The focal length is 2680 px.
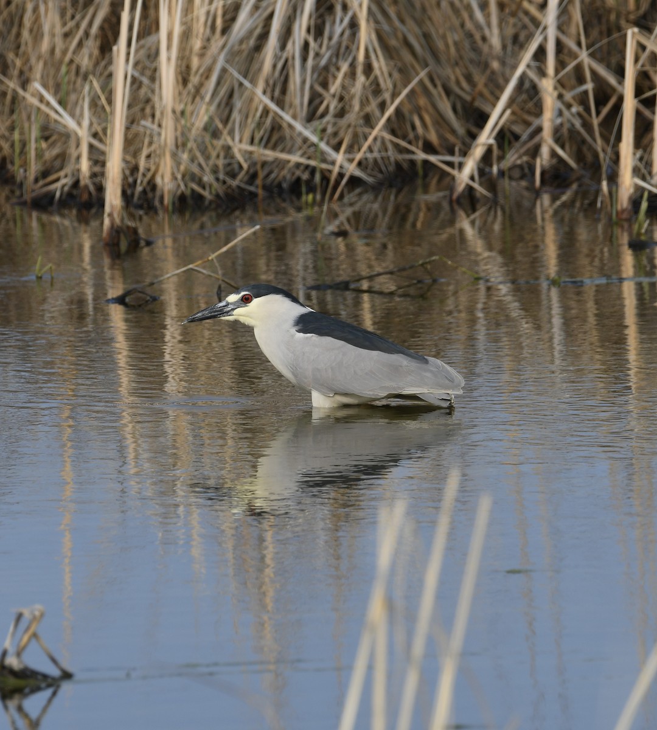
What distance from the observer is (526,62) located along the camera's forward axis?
19406 millimetres

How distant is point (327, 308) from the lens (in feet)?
48.1

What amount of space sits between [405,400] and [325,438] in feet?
4.71

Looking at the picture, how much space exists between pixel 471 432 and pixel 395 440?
28 centimetres

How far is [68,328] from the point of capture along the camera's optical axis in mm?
13781

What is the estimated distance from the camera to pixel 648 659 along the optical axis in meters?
5.71

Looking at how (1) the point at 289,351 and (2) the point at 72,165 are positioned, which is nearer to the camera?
(1) the point at 289,351

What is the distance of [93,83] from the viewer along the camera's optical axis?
74.4 feet

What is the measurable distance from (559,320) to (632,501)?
569 cm

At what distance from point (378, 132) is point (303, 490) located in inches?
558

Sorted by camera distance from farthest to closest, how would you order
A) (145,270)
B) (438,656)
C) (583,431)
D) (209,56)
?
1. (209,56)
2. (145,270)
3. (583,431)
4. (438,656)

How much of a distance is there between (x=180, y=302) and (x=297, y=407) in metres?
4.55

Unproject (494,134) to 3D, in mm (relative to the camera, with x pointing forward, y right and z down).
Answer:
(21328, 1323, -1836)

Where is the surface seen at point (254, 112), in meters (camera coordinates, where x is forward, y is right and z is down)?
(23.58, -0.65, -2.22)

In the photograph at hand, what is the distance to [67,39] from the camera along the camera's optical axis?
25531mm

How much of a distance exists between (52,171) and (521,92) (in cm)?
479

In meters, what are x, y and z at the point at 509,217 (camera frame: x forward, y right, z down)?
(21.64, 1.46, -1.19)

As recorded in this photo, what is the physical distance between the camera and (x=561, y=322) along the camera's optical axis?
1342 cm

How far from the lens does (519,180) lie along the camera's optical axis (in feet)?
89.0

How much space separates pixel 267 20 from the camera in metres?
24.4

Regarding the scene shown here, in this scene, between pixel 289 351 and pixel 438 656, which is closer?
pixel 438 656

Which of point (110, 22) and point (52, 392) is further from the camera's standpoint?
point (110, 22)

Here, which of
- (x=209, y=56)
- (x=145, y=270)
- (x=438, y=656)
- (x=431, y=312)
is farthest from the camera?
(x=209, y=56)
